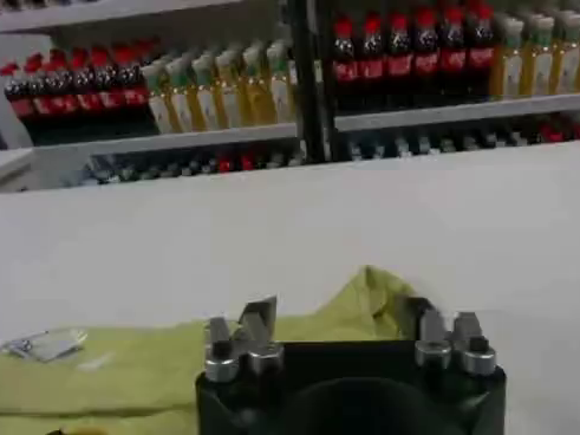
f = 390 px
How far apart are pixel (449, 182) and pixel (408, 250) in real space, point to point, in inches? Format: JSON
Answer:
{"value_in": 6.7}
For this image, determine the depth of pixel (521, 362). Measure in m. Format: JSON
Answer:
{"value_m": 0.264}
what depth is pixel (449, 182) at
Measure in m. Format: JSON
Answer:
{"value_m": 0.523}
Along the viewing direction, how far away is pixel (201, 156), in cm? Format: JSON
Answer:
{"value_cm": 142.9}
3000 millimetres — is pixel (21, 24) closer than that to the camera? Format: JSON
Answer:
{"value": true}
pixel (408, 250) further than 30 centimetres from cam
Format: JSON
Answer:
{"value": true}
